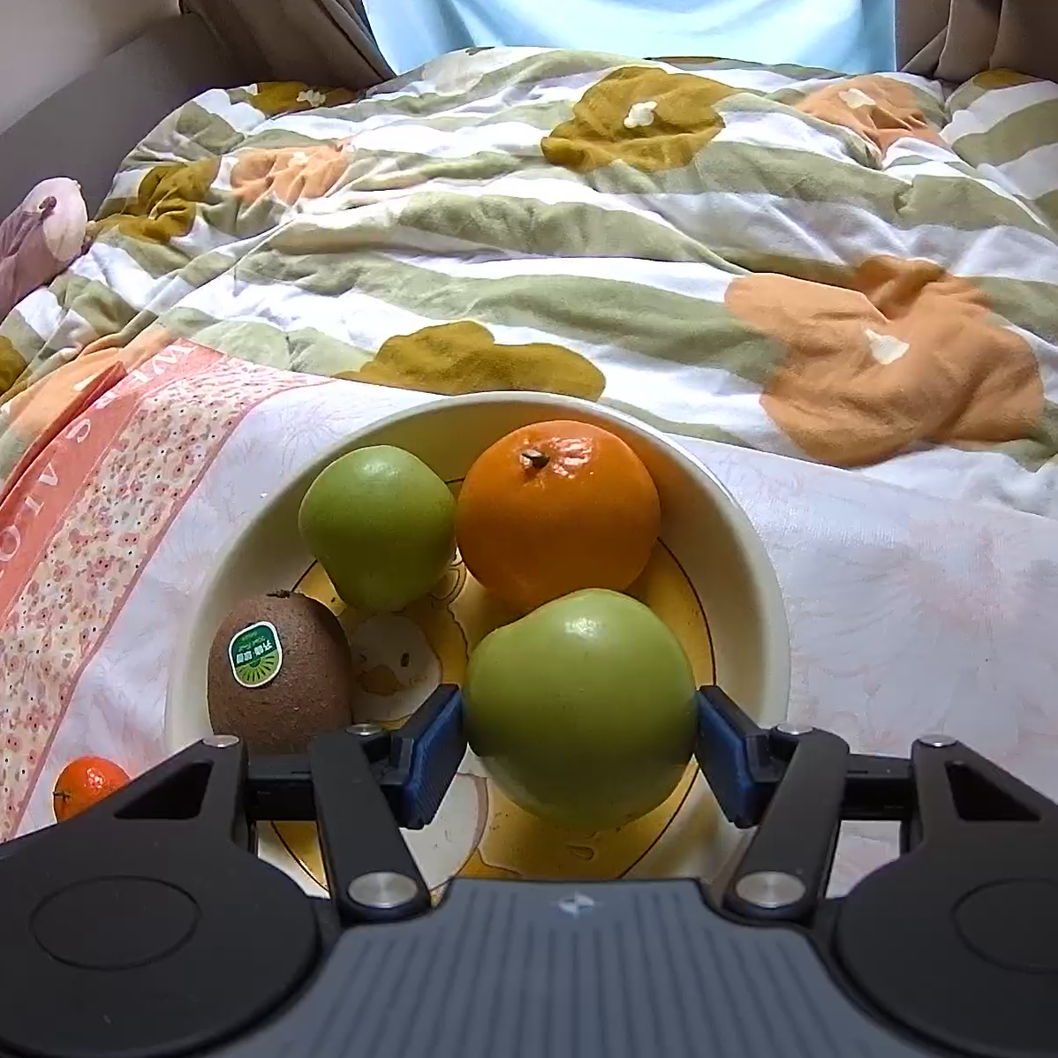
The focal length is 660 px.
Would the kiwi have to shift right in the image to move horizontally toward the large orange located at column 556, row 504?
yes
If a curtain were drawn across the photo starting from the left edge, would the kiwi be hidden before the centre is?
yes
